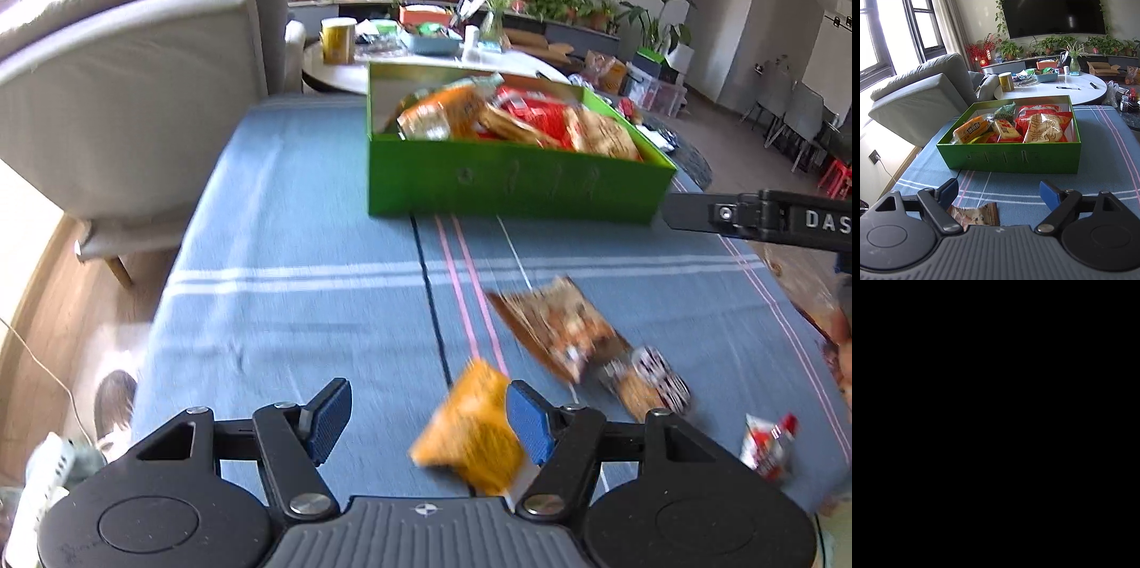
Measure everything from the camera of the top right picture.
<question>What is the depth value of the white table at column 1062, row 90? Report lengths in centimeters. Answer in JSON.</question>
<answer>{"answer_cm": 83.9}</answer>
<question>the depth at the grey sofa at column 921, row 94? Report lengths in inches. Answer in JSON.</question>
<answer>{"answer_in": 22.3}</answer>
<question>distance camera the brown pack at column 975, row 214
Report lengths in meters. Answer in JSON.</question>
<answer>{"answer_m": 0.222}</answer>
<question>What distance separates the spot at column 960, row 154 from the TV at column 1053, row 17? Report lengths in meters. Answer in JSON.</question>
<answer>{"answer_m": 2.561}</answer>
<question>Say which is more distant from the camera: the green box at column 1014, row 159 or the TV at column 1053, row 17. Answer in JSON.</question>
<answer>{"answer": "TV"}</answer>
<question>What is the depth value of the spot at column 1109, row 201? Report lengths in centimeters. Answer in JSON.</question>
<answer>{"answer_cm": 7.1}</answer>
